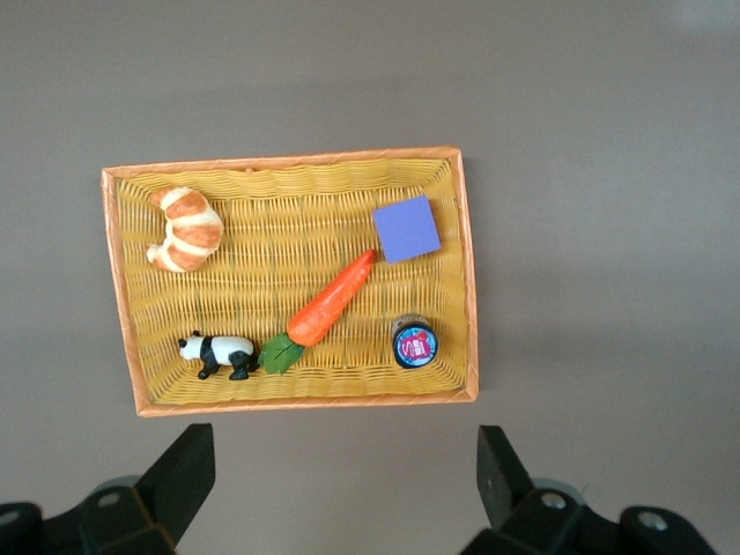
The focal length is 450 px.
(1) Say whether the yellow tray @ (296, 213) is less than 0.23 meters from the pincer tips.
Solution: No.
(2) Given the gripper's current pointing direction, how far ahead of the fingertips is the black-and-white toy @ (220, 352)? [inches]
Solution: 14.4 inches along the approach axis.
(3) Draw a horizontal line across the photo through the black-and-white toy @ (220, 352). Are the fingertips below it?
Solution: Yes.
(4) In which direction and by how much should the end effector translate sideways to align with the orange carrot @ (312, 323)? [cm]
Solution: 6.1 centimeters left, more or less.
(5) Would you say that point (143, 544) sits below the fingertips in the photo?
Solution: Yes.
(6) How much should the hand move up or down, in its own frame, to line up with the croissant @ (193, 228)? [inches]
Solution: The TCP, moving up or down in the end effector's frame to center on the croissant @ (193, 228), needs to go 3.7 inches up.
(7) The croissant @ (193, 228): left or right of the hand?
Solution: Looks like left.
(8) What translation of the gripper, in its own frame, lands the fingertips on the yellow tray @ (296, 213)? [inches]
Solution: The gripper should go 3.3 inches left, 4.4 inches up and 15.5 inches forward.
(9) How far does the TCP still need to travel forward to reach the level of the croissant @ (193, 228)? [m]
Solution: 0.345 meters.
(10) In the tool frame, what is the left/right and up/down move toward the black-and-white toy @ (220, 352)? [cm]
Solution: You'd move 17.3 centimeters left and 5.3 centimeters down.
